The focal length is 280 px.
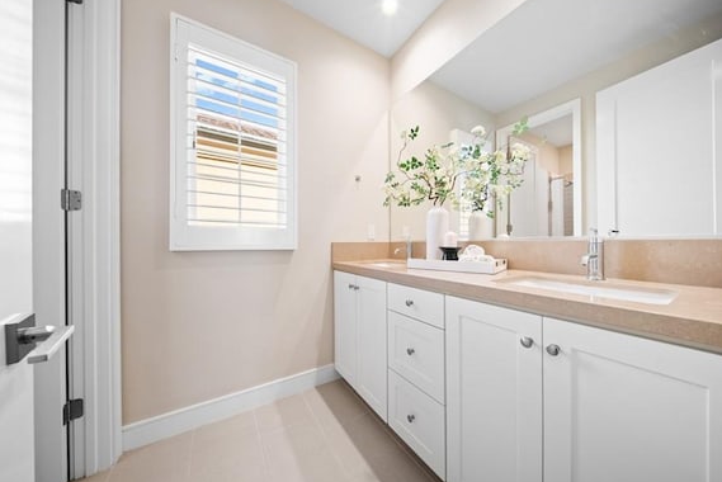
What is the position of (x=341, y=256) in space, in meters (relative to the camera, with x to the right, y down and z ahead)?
(-0.13, 0.11, 2.09)

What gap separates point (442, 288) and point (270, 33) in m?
1.90

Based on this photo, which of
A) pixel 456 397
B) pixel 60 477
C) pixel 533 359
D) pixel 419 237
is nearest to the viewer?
pixel 533 359

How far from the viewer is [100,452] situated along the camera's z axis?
1.33 m

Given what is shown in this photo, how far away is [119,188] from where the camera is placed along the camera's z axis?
4.58 feet

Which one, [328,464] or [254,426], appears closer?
[328,464]

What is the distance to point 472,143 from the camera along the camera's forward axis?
1.62 metres

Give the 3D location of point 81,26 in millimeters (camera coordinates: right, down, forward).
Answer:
(-1194, -926, 1278)

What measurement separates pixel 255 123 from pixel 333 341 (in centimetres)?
153

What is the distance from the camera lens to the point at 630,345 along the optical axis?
0.58m

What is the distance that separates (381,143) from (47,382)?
2252 mm

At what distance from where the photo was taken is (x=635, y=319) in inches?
22.1

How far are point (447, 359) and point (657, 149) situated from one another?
1085mm

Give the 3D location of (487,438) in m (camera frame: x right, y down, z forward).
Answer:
(0.40, 0.62, 0.88)

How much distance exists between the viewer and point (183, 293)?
1561mm

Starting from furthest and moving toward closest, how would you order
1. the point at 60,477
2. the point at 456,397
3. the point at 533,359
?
the point at 60,477
the point at 456,397
the point at 533,359

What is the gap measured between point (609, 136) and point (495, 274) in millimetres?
717

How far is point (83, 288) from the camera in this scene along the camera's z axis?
128cm

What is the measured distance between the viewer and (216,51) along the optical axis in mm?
1609

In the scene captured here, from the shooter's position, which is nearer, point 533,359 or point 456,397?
point 533,359

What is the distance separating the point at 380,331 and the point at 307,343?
709mm

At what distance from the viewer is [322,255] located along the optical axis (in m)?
2.02

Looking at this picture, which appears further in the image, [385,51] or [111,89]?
[385,51]
